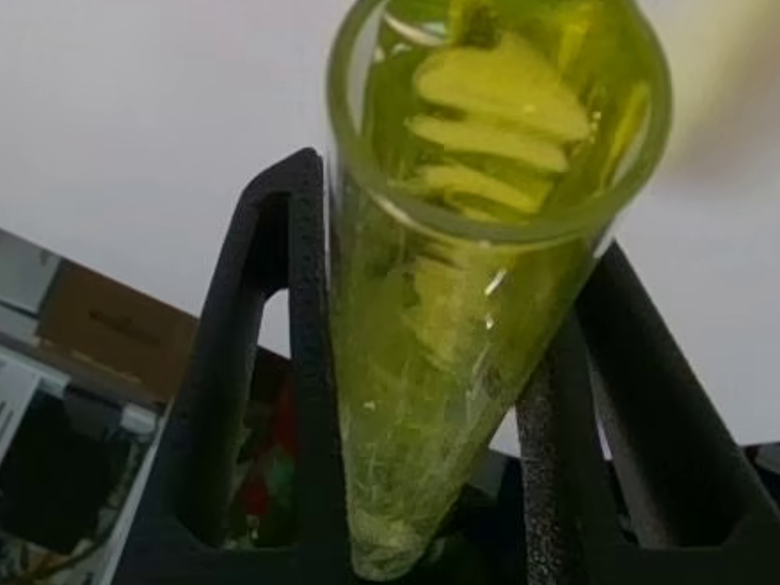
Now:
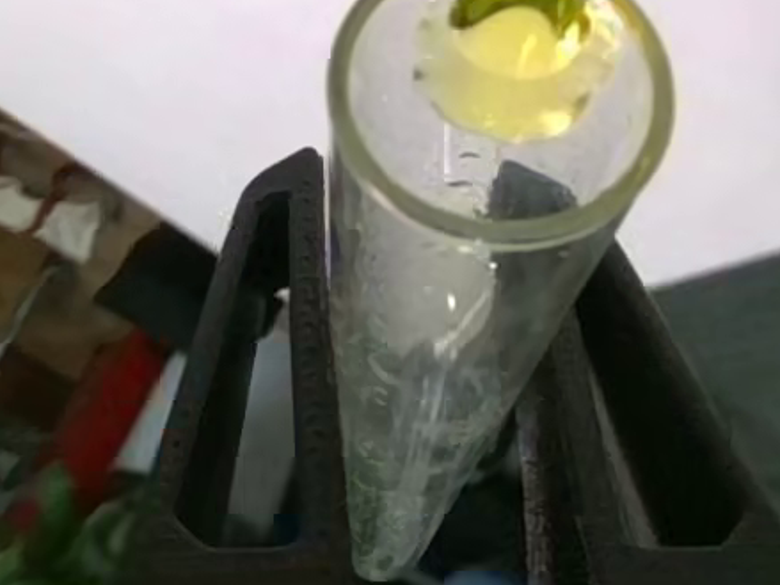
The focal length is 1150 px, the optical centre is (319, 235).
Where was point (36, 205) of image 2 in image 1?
hidden
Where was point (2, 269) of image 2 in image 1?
hidden
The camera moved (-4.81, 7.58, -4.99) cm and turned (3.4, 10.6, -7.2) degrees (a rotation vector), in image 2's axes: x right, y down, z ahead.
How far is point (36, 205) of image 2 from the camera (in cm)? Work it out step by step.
Match in image 1: hidden, so can't triangulate
Depth by eye ≈ 237.4 cm
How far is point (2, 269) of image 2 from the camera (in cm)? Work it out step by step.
Match in image 1: hidden, so can't triangulate
Depth by eye ≈ 250.4 cm
